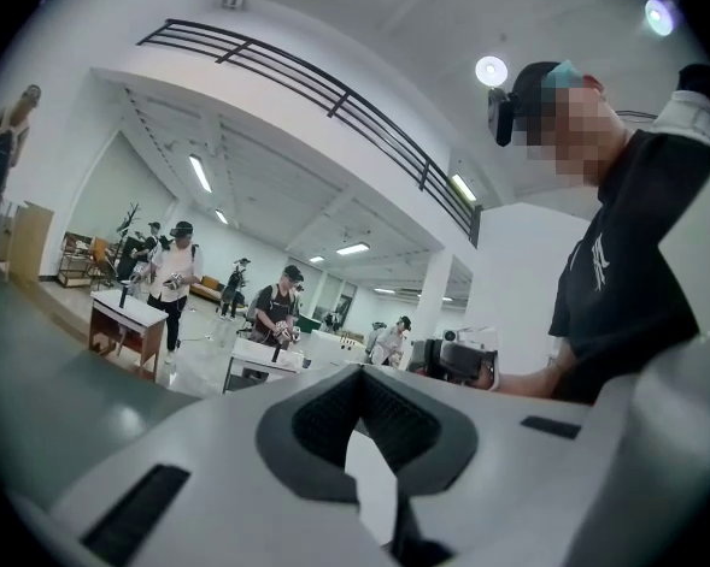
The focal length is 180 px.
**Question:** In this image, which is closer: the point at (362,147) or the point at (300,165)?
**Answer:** The point at (362,147)

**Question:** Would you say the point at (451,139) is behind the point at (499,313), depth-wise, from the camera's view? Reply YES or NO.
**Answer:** YES

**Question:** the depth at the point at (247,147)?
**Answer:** ~1.90 m

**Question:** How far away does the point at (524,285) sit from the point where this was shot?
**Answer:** ~2.03 m

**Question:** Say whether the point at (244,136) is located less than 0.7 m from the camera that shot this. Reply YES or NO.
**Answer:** NO

